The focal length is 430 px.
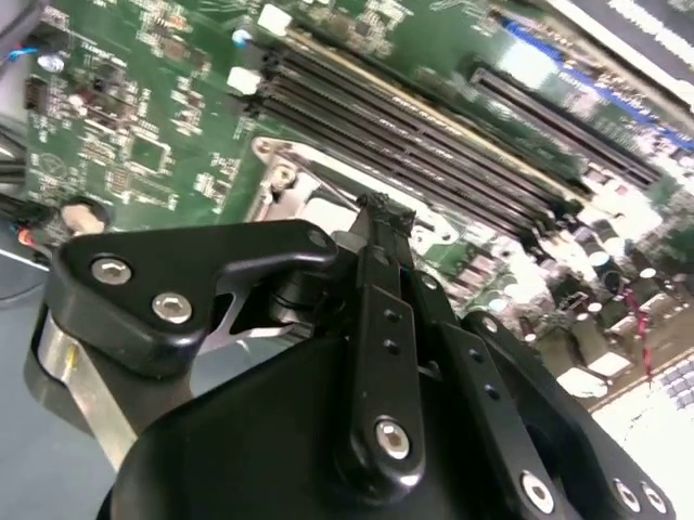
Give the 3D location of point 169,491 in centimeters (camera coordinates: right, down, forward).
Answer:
(-2.1, 2.8, 5.0)

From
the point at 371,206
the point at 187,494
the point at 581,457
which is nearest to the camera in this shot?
the point at 187,494

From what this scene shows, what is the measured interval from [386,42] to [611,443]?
141 mm

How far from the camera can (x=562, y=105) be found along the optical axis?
0.16 meters

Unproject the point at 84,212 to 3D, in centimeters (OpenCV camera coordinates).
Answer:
(-12.6, -2.2, 20.6)

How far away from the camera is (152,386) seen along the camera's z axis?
69 mm

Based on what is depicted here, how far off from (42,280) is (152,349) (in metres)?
0.21

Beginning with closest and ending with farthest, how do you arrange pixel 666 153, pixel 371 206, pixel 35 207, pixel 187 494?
pixel 187 494
pixel 371 206
pixel 666 153
pixel 35 207

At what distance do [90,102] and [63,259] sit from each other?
0.412ft

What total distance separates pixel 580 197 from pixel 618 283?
0.184ft

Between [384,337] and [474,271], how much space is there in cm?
14.1

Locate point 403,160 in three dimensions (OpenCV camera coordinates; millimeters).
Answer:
(25, -41, 183)

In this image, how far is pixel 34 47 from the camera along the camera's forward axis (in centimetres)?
14.9

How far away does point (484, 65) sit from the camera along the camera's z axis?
0.16m

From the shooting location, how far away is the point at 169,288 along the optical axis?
0.247ft

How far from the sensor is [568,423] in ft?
0.30

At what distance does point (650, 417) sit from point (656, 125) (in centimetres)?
13.3

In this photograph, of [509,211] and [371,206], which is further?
[509,211]

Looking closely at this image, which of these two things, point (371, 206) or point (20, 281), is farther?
point (20, 281)

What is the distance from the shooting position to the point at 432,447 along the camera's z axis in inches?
2.89

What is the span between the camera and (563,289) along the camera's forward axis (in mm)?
219

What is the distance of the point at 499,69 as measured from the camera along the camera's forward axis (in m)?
0.16

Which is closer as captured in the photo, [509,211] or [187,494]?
[187,494]
